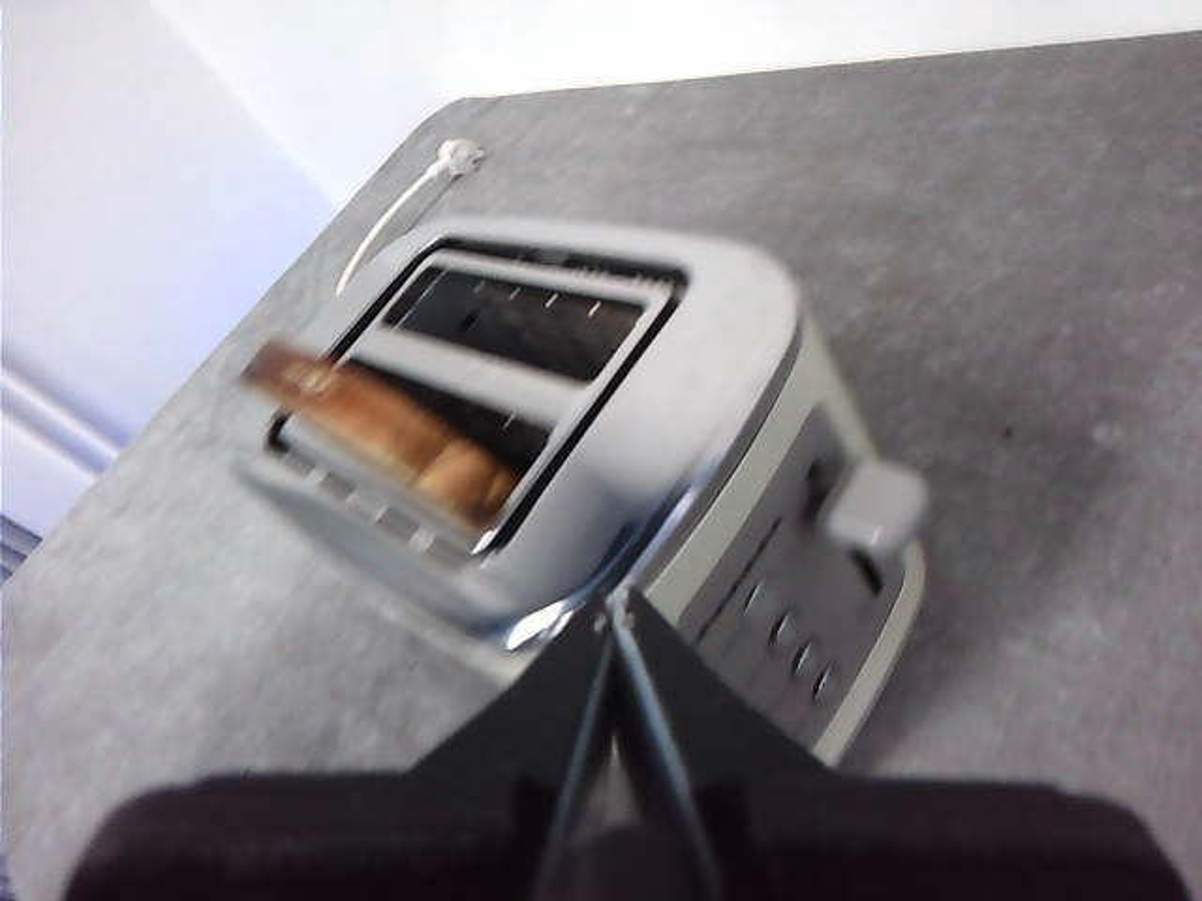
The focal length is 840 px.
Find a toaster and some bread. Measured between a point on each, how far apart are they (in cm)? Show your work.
Toaster: at (645, 370), depth: about 25.3 cm
Bread: at (352, 404), depth: about 25.9 cm
Gap across the image: about 9.0 cm
Depth gap = 25.9 - 25.3 = 0.6 cm
Total distance = sqrt(gap across the image^2 + depth gap^2) = sqrt(9.0^2 + 0.6^2) = 9.0 cm
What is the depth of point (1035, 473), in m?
0.368
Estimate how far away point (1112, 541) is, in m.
0.336
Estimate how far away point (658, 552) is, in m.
0.220
